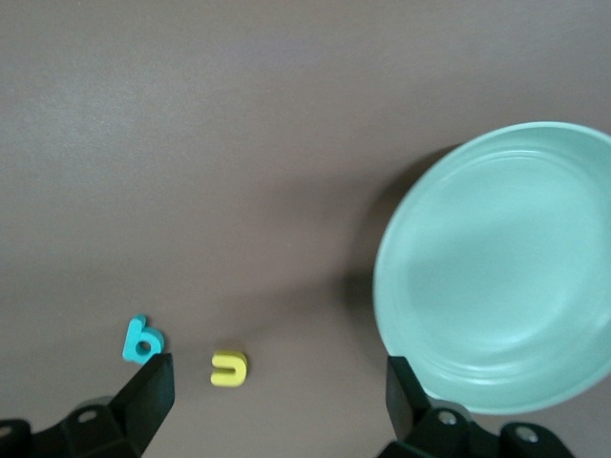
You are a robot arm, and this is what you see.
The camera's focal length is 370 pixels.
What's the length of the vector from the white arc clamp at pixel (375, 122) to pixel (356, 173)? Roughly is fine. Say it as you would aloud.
no white arc clamp visible

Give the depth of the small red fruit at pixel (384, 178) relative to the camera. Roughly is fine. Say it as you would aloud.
small red fruit not found

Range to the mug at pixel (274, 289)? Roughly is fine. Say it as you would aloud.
can't see any mug

